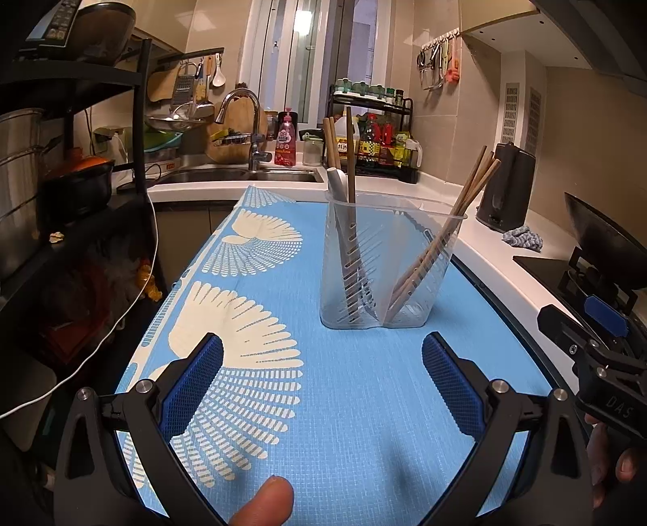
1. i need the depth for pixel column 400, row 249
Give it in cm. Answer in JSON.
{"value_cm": 25.0}
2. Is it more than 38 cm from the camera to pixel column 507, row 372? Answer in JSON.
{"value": false}
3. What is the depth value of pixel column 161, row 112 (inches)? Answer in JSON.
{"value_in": 36.1}
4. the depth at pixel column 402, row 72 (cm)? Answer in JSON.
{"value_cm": 97.9}
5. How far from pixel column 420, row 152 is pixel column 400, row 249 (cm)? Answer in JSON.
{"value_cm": 86.7}
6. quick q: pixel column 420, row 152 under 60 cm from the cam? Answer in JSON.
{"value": false}
